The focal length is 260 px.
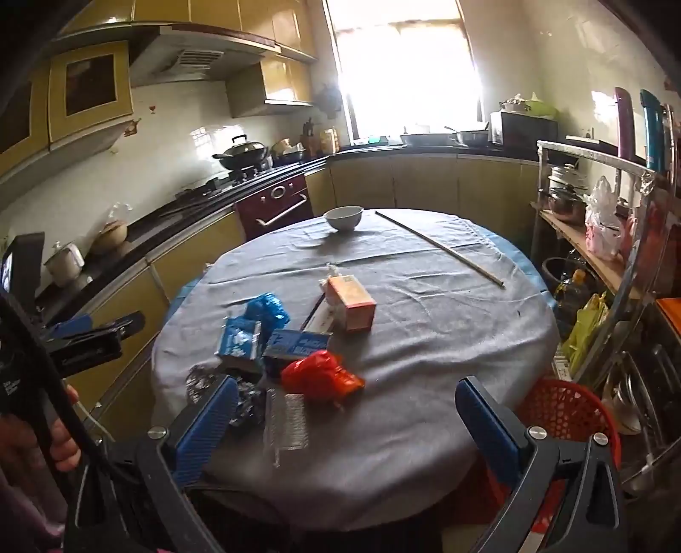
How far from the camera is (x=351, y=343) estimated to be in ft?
1.122

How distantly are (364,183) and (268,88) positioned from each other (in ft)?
2.985

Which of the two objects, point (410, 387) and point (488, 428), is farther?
point (410, 387)

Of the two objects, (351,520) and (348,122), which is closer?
(351,520)

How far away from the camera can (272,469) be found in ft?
0.697

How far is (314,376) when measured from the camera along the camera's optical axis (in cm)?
26.7

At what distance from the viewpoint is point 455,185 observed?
1.403 metres

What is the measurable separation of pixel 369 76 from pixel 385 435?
7.310 ft

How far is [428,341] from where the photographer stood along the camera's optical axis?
13.25 inches

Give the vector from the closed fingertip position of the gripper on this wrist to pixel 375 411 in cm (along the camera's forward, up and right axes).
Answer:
(13.2, -8.3, 3.2)

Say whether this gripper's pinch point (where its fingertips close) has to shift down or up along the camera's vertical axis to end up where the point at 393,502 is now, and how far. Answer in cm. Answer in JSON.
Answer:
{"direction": "down", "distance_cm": 14.6}

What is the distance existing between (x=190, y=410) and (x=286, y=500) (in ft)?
0.596

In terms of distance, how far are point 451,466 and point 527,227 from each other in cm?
122.1

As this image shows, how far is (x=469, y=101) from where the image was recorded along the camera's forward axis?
4.522ft

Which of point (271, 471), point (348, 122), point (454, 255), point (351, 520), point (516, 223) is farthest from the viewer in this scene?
point (348, 122)

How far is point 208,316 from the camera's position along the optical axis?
0.401 m

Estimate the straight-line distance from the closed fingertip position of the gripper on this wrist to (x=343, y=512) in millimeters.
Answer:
161

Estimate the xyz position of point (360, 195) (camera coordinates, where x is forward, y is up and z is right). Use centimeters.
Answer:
(158.4, 66.9, 10.0)

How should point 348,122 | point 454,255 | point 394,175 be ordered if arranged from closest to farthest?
point 454,255 < point 394,175 < point 348,122

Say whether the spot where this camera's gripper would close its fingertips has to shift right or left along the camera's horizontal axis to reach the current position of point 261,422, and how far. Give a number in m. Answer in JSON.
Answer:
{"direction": "left", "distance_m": 0.092}

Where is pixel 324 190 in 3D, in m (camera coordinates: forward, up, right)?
(1.531, 0.684, -0.123)

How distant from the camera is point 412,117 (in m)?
1.598

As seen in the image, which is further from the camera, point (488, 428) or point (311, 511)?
point (311, 511)

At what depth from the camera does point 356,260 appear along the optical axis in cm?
50.9

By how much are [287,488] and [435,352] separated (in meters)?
0.237

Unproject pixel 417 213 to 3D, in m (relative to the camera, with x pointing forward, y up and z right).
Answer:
(0.714, 0.253, 0.211)

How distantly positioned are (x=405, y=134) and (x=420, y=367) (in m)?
1.552
